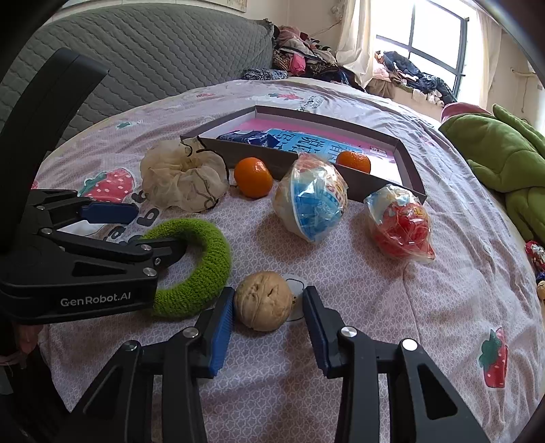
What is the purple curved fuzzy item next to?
The curved fuzzy item is green, not purple, and it's next to the black gripper.

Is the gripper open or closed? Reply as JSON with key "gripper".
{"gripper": "closed around a small round tan object"}

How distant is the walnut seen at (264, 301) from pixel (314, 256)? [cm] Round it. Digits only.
6

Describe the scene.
A black gripper reaches over a bed with a light, patterned sheet, its fingertips at a small round tan object. Nearby are a curved green fuzzy item, a beige mesh pouf, orange balls, wrapped bundles and a dark-rimmed tray. Behind them are a grey quilted headboard, piles of clothes and a bright window.

